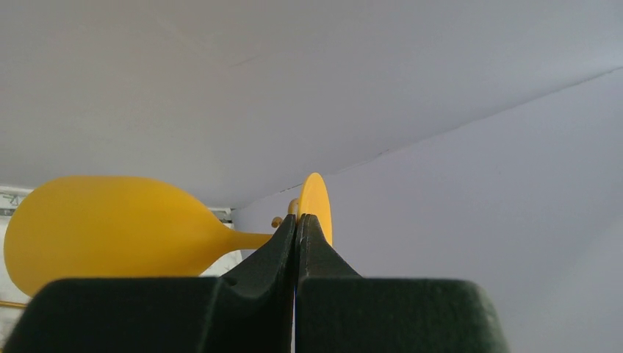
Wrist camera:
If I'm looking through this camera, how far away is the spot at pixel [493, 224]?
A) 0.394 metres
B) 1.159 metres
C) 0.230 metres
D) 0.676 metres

D

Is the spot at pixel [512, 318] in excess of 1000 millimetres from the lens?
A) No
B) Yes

A

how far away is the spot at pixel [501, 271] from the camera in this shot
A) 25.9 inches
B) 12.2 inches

A

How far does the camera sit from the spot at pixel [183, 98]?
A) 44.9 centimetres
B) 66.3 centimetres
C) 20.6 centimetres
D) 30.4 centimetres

D

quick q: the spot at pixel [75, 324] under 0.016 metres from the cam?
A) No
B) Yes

A

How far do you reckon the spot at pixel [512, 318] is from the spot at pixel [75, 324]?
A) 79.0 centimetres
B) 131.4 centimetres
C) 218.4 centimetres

A

